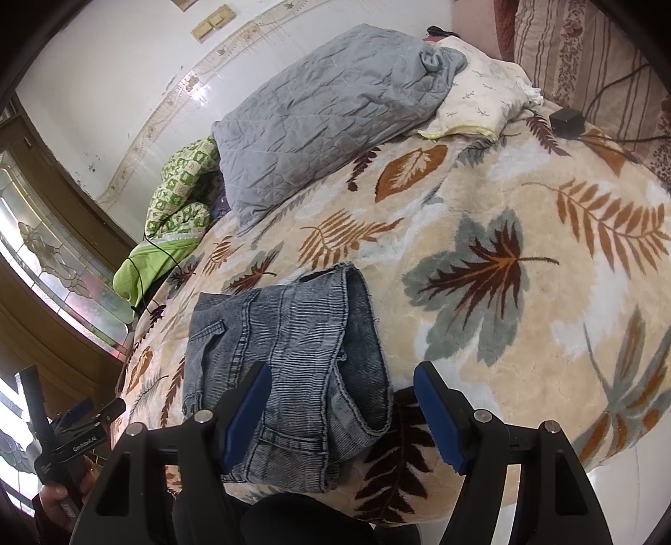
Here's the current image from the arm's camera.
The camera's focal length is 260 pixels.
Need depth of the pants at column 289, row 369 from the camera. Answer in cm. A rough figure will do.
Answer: 20 cm.
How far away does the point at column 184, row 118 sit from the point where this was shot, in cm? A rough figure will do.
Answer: 73 cm.
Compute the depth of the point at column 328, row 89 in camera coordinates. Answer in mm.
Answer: 421 mm.
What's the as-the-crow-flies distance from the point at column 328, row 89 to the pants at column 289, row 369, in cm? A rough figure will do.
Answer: 55 cm.
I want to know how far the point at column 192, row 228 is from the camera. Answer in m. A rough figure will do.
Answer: 0.68 m.
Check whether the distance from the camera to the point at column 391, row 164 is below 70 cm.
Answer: Yes.
